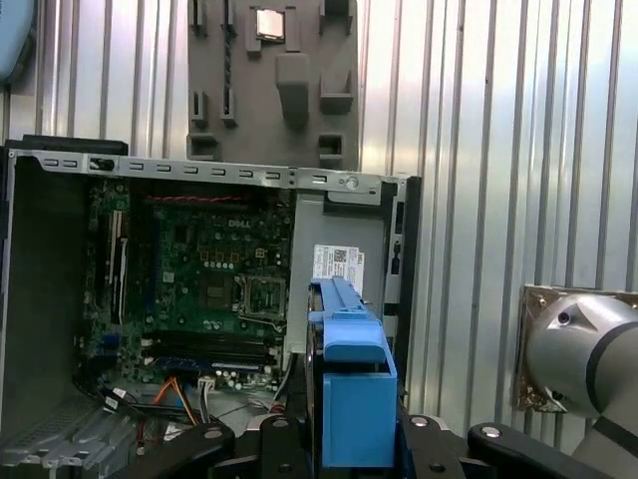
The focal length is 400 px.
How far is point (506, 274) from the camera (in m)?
0.500
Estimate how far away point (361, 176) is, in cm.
32.2
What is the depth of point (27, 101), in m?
0.487
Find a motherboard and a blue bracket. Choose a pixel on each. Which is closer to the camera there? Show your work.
Motherboard: at (189, 266), depth ≈ 47.5 cm
Blue bracket: at (360, 399), depth ≈ 11.0 cm
Comparison: 11.0 < 47.5
Answer: blue bracket
